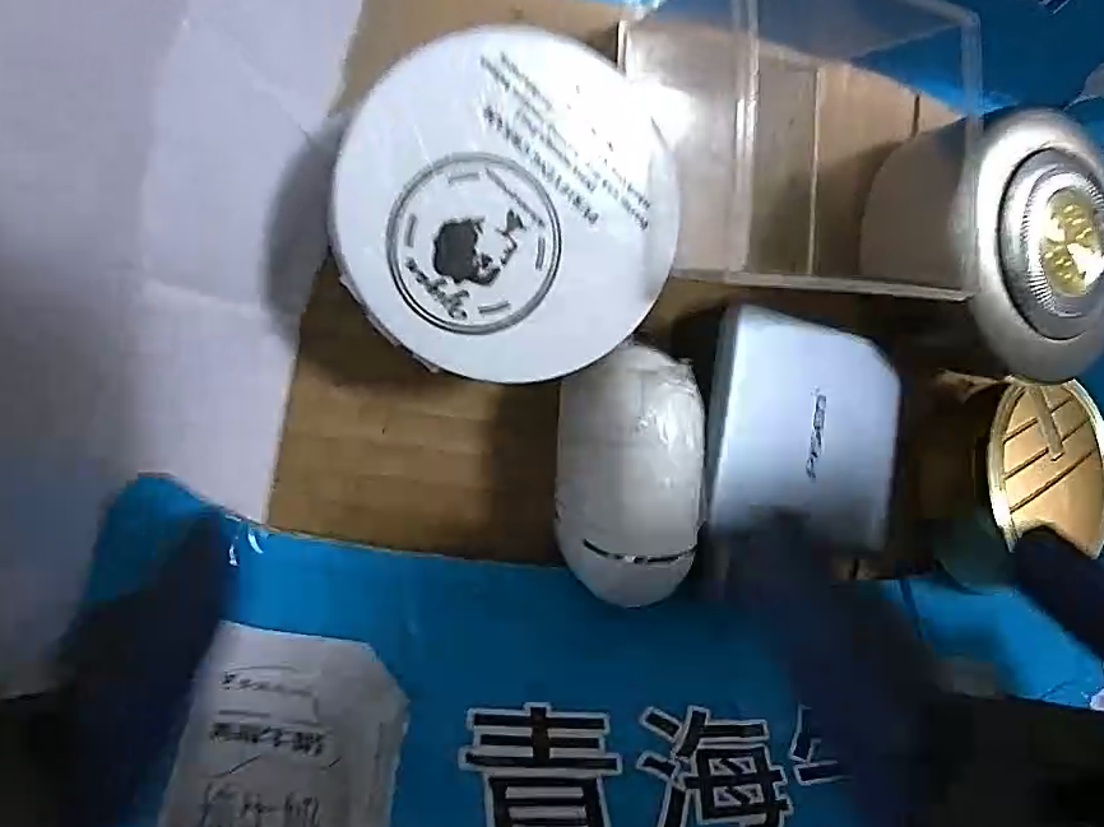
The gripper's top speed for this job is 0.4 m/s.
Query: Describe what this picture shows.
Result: Several small items, including a round white container, a white rounded case, a clear box and a silver light, sit on brown cardboard beside blue printed packaging, with dark gripper fingers at the edges.
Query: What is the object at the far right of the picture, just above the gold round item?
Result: A silver round light
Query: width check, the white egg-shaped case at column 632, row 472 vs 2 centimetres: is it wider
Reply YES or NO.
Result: YES.
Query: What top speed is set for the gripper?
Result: The gripper's top speed is set to 0.4 m/s.
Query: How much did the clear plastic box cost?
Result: The photo can't show what the clear plastic box cost.
